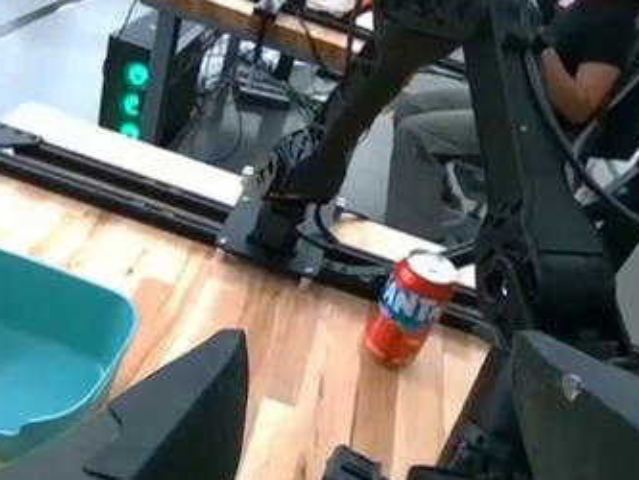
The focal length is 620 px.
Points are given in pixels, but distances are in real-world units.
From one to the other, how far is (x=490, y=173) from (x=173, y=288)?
0.40 meters

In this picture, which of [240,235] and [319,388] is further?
[240,235]

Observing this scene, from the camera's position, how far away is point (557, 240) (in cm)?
35.6

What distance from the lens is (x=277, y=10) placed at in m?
1.72

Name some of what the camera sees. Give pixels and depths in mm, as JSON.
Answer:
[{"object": "table", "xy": [269, 375], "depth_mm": 616}]

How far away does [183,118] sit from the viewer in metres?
2.44

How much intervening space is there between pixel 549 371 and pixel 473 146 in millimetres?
2140

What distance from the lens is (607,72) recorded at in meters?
1.85

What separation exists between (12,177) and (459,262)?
54.0 centimetres

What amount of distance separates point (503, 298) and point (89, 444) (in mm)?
317

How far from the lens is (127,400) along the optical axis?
0.250ft

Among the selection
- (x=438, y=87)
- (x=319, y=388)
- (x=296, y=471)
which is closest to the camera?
(x=296, y=471)

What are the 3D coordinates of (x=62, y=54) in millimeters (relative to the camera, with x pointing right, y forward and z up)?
(-1316, 3213, 946)

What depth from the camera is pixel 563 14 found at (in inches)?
74.18

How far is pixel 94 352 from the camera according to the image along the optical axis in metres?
0.55

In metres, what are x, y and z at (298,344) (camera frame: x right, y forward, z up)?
(-0.023, 0.662, -0.112)

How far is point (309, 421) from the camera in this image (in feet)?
1.91

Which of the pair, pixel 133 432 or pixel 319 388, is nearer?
pixel 133 432
